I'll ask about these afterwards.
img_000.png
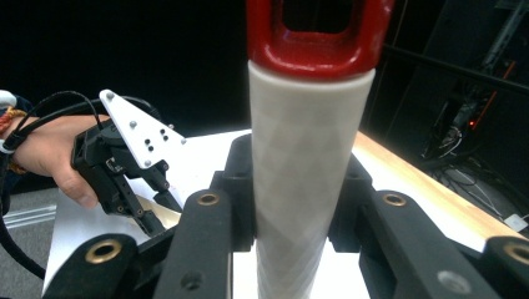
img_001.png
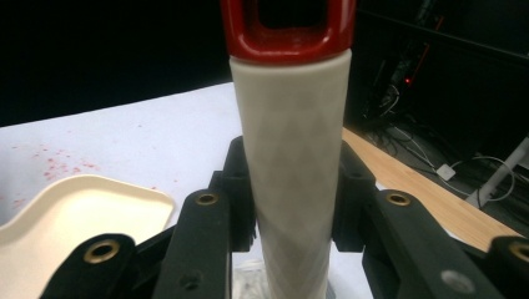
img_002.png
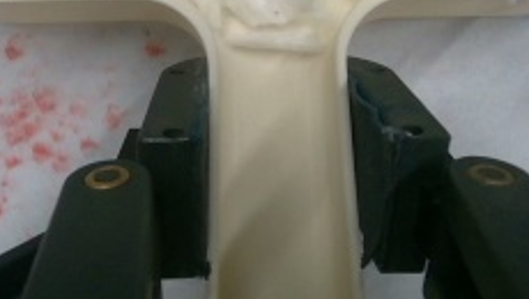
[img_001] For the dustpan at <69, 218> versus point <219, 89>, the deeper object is point <219, 89>.
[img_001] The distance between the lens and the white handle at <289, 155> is 2.4 inches.
